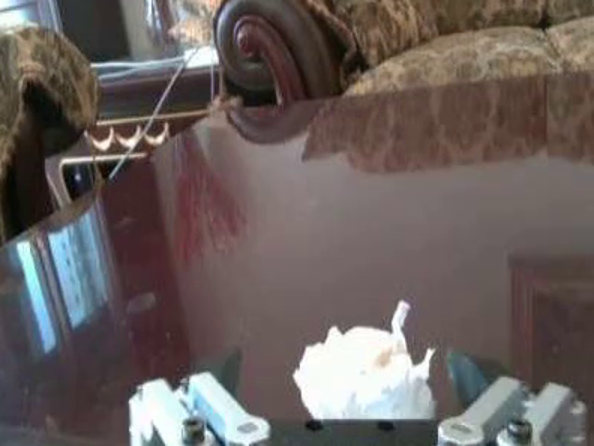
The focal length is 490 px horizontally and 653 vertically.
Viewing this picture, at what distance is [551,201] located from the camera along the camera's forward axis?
32.1 centimetres

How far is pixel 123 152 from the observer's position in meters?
1.504

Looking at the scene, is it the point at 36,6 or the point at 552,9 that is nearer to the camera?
the point at 552,9

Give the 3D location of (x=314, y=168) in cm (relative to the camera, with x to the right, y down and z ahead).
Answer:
(1.8, -4.0, 47.3)

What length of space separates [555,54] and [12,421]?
1163 mm

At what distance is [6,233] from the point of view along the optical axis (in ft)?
2.929

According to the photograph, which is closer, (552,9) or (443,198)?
(443,198)

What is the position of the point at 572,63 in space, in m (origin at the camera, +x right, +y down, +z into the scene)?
(0.570, -0.247, 0.979)

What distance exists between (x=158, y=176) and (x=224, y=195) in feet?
0.429

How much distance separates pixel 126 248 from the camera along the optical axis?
389mm

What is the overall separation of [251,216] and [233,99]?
941 mm

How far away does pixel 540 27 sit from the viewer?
1423 mm

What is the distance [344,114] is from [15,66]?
0.639 meters

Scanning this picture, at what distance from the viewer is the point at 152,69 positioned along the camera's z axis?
1.531m

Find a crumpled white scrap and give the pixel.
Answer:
(357,367)

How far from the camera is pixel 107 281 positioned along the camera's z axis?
0.342 metres

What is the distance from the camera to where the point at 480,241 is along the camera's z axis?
0.295 m

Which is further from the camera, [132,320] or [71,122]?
[71,122]
